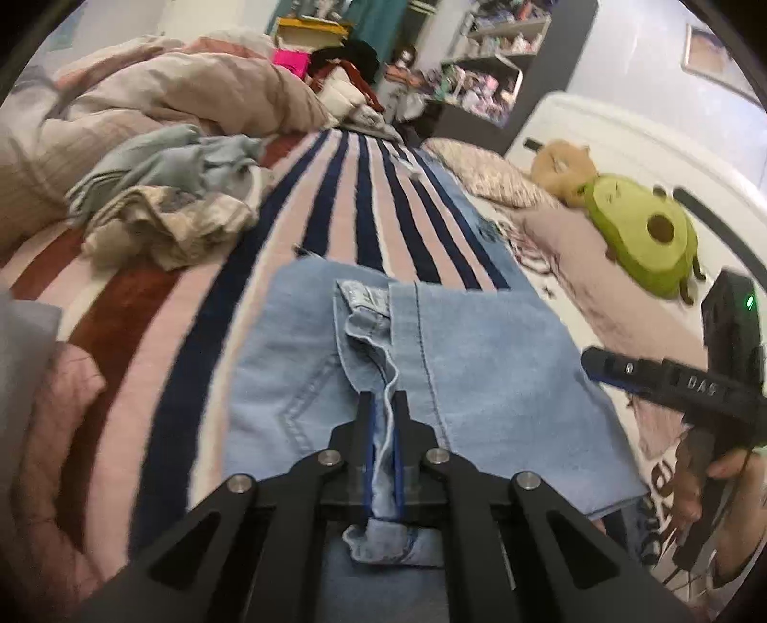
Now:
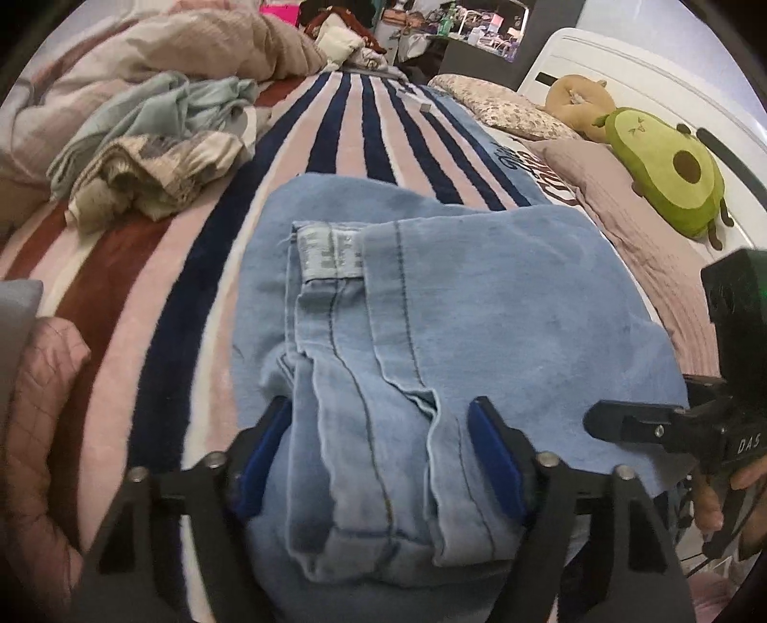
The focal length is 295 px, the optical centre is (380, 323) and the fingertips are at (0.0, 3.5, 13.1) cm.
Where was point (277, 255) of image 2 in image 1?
[283, 319]
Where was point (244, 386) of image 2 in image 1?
[247, 432]
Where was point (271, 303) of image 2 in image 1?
[278, 360]
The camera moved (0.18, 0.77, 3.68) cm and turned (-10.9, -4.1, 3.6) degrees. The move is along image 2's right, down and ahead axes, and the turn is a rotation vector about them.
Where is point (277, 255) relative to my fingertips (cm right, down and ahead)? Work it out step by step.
Same point in image 1: (283, 319)
Lens distortion: small
Without the rotation = (283, 319) rotated by (10.9, 4.1, -3.6) degrees = (303, 268)
Disparity in x = 303 - 277 = 26 px
Pixels from centre = 303 - 380 = -77 px
Depth = (focal length * move right - pixels from centre * move ahead) / disparity = (295 * 0.18 - (-77) * 3.68) / 26 = (53.1 - (-283.36)) / 26 = 336.46 / 26 = 12.9 cm
Right of the camera ~ -4.8 cm
Down from the camera ~ -3.2 cm
From the fingertips = (right, down, depth) - fingertips = (-4.8, -3.2, 12.9) - (0.0, 3.5, 13.1) = (-4.8, -6.7, -0.2) cm
Would the fingertips close on that exact spot? no
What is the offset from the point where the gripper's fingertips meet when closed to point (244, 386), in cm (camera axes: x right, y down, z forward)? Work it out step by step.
Same point in image 1: (247, 432)
Lens distortion: too large to triangulate
Estimated depth ~ 11.4 cm
Right of the camera ~ -5.8 cm
Down from the camera ~ 2.7 cm
From the fingertips = (right, down, depth) - fingertips = (-5.8, 2.7, 11.4) - (0.0, 3.5, 13.1) = (-5.8, -0.8, -1.7) cm
Would the fingertips close on that exact spot? no
